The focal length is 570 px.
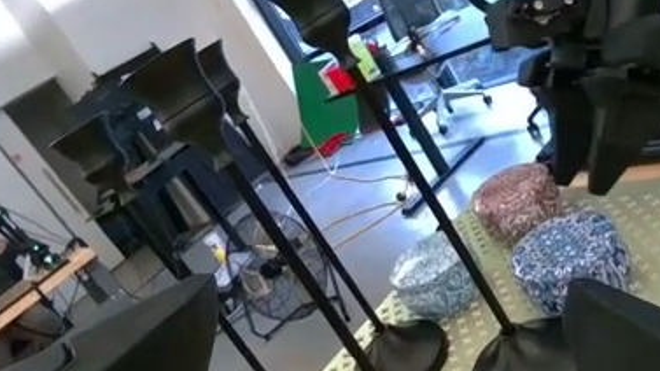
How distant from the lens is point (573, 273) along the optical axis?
0.305m

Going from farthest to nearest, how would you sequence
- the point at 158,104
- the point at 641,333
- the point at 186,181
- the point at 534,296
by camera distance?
1. the point at 186,181
2. the point at 534,296
3. the point at 158,104
4. the point at 641,333

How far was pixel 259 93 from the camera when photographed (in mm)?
5034

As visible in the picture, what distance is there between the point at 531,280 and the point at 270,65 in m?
4.847

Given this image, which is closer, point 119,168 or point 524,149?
point 119,168

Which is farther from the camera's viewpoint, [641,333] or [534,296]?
[534,296]

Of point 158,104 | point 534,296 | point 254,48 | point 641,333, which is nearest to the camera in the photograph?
point 641,333

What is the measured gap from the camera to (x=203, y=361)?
99 mm

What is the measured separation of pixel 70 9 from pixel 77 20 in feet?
0.295

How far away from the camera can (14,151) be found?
466.6 centimetres

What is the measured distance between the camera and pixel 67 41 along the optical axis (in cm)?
451.2

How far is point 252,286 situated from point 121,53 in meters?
2.670

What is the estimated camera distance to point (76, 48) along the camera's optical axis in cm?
453.1

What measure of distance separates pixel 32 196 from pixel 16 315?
2.272m

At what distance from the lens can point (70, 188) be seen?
4864 millimetres

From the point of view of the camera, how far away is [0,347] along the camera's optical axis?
2.960m

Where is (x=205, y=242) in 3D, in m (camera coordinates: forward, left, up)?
(3.797, 0.831, -0.383)

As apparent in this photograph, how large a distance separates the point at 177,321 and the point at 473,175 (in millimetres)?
3196

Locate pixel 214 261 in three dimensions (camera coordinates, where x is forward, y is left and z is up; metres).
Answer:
(3.738, 0.762, -0.505)

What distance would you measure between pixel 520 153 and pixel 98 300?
8.140 feet

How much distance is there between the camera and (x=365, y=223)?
345.7cm

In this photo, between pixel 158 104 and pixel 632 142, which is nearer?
pixel 158 104

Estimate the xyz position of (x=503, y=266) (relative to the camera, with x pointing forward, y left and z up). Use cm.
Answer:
(41.2, -12.7, -6.0)
